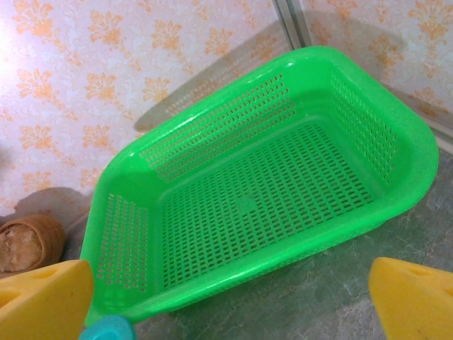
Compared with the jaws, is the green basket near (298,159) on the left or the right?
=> right
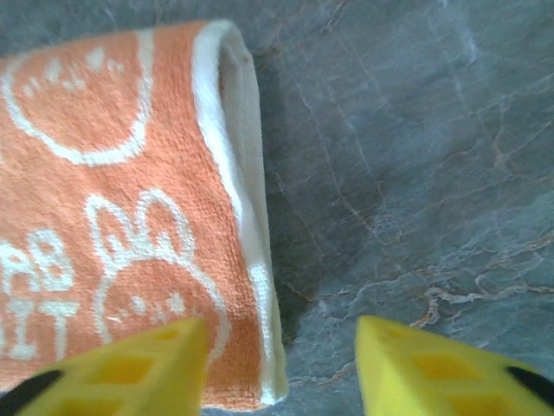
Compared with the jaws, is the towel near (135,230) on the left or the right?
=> left
